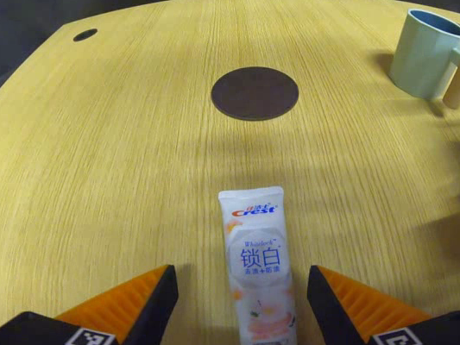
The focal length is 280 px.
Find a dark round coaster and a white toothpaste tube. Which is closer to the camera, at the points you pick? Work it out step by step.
Dark round coaster: pixel (255, 93), depth ≈ 29.4 cm
White toothpaste tube: pixel (260, 274), depth ≈ 14.8 cm
Depths: 14.8 < 29.4
Closer to the camera: white toothpaste tube
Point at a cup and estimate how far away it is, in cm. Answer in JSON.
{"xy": [436, 60], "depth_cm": 23.3}
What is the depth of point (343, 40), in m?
0.367
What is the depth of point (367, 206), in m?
0.203
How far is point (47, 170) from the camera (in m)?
0.245
